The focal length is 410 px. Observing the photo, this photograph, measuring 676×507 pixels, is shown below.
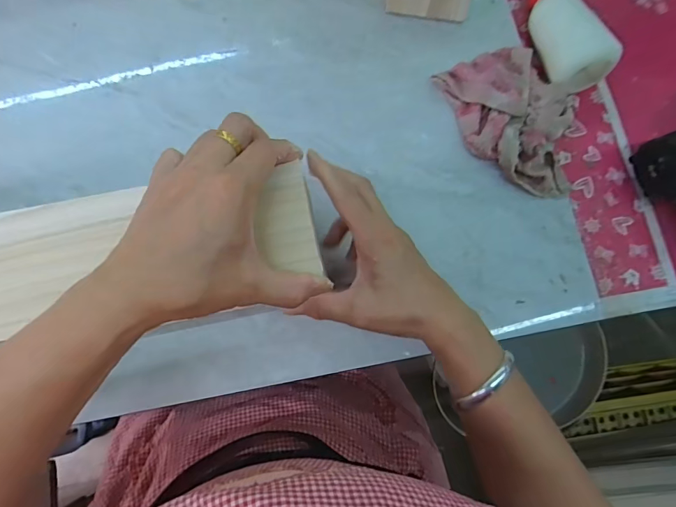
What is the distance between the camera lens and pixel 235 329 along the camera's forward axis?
0.393 metres

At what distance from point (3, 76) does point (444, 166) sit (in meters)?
0.478

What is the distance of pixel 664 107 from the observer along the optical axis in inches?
17.70

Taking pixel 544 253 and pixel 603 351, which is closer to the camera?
pixel 544 253

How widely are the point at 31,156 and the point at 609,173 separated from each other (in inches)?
23.63

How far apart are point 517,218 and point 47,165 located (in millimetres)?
480

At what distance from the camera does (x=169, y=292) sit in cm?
22.1

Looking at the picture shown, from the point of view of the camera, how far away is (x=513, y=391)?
309 mm

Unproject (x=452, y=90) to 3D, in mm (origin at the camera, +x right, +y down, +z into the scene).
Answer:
(121, -171, 434)

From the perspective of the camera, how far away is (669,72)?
461 millimetres

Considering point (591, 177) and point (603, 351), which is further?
point (603, 351)

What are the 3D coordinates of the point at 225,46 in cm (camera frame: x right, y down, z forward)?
(-12.3, -22.7, 45.4)

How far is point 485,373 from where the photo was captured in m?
0.292

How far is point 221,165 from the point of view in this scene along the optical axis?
0.247 m

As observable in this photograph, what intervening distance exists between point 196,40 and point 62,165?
0.638 ft

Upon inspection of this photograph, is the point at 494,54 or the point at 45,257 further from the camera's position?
the point at 494,54

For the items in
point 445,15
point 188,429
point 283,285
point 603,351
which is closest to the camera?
point 283,285

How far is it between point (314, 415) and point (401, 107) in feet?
1.066

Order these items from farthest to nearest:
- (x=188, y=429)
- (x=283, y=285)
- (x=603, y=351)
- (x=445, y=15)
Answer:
(x=603, y=351)
(x=445, y=15)
(x=188, y=429)
(x=283, y=285)

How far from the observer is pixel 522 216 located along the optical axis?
1.346 feet

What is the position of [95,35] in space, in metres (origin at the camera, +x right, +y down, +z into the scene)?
(-0.265, -0.238, 0.451)

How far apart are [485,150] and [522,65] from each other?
0.106m

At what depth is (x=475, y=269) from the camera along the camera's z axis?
1.333ft
